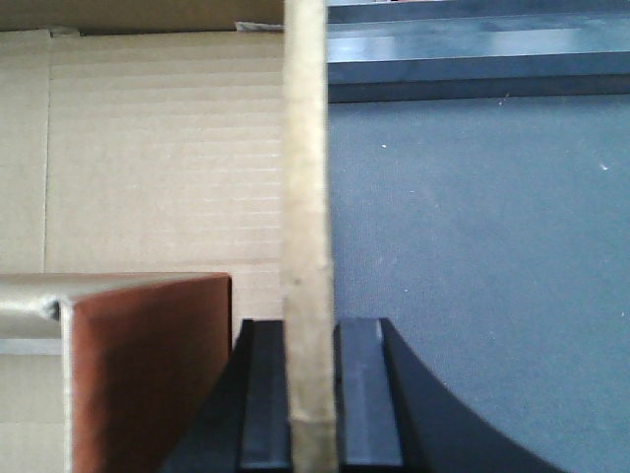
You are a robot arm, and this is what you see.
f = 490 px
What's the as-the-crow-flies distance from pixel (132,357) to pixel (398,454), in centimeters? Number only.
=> 8.0
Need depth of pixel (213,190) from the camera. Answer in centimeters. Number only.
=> 27.3
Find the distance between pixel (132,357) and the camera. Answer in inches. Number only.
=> 5.0
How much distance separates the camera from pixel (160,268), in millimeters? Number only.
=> 265
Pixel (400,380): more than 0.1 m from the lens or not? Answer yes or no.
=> No.
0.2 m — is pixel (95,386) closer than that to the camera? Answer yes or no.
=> Yes.
